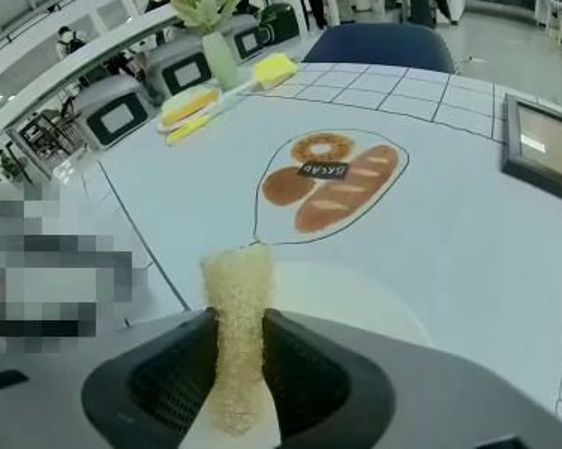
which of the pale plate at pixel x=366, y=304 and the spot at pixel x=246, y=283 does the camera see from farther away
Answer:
pale plate at pixel x=366, y=304
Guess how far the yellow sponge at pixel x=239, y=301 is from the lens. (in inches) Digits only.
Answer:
3.9
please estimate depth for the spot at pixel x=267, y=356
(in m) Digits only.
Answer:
0.103
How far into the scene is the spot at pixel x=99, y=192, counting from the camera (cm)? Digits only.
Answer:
30.8
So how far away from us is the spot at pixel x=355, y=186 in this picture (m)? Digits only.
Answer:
0.197
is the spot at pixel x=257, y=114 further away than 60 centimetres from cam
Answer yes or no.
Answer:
no
